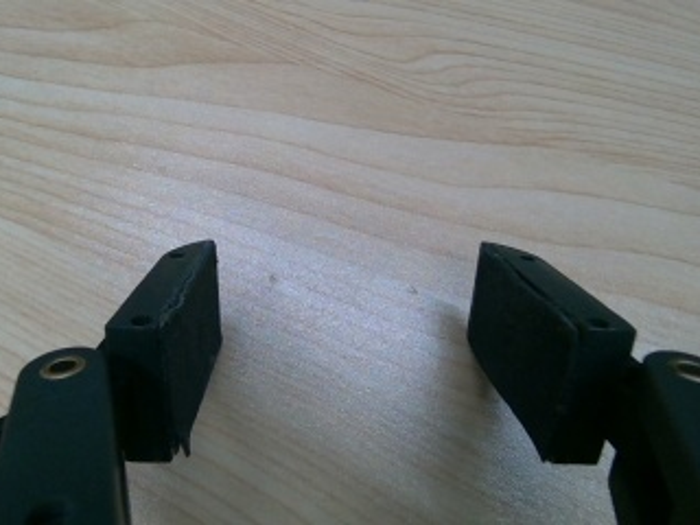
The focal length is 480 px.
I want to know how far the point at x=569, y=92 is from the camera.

153 millimetres

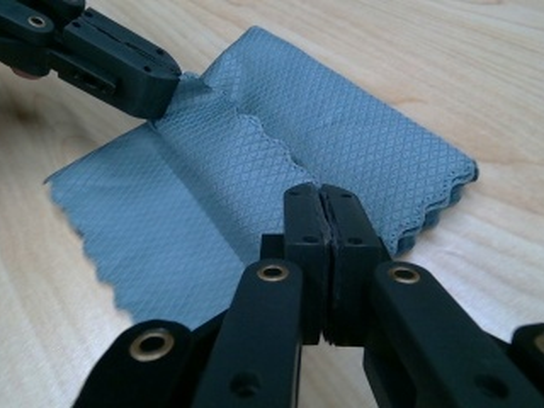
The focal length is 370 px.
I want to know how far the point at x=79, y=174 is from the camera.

161 millimetres

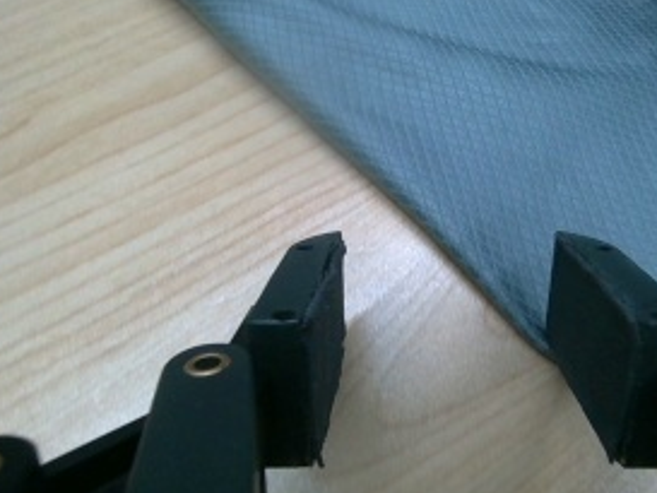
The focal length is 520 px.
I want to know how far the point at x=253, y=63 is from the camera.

160 millimetres

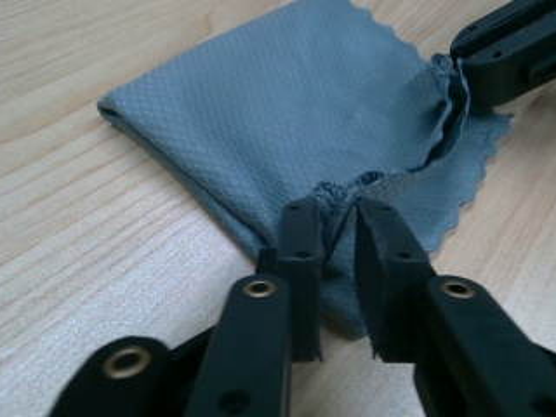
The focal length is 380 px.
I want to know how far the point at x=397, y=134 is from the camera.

144 millimetres

